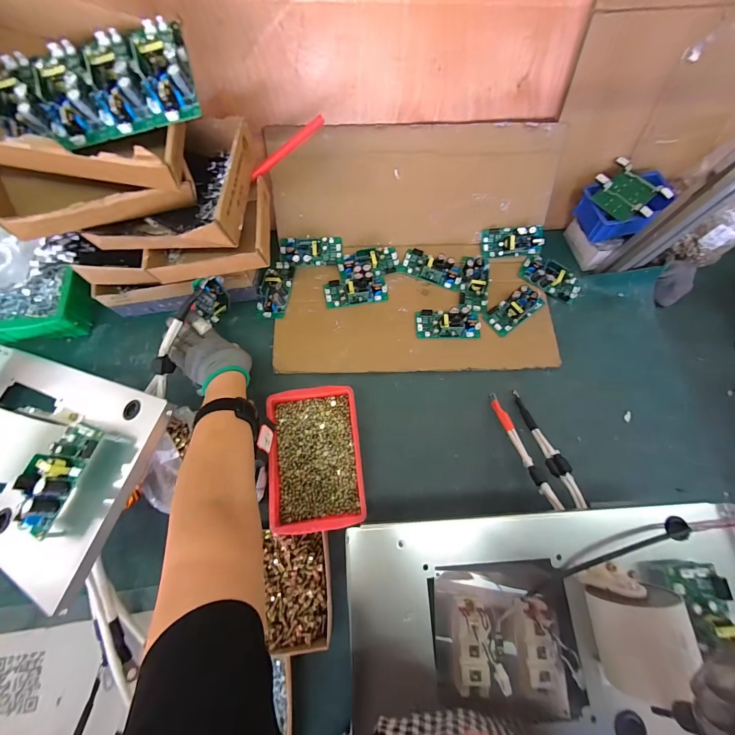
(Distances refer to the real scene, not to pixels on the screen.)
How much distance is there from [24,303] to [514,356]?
832mm

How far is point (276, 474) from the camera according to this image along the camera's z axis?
1.548 feet

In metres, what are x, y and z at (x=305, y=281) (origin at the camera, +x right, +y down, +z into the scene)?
(-0.120, -0.167, 0.629)

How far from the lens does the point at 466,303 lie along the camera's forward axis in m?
0.618

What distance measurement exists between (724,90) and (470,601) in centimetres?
89.3

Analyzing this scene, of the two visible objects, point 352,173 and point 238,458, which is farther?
point 352,173

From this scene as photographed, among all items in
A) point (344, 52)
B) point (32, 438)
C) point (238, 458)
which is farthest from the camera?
point (344, 52)

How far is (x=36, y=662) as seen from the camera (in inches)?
17.02

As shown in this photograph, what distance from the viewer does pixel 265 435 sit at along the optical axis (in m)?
0.431

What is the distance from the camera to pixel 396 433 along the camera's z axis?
22.53 inches

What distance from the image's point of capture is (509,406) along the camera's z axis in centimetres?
56.2

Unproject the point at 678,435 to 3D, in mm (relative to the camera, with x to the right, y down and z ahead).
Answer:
(531, 116, 555)

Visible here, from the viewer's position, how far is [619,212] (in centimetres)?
56.5

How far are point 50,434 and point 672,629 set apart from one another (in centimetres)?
67.5

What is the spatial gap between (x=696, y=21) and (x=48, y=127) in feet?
2.795

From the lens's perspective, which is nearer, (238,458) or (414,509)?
(238,458)

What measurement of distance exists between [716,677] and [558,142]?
691 millimetres

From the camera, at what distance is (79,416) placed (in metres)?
0.429

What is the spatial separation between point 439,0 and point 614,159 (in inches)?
15.62

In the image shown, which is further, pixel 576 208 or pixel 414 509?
pixel 576 208

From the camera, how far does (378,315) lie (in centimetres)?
60.7

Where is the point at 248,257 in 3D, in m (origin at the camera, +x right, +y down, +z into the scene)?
(-0.165, -0.154, 0.453)

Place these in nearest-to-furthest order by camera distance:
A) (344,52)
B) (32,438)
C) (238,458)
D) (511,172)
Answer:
1. (238,458)
2. (32,438)
3. (344,52)
4. (511,172)
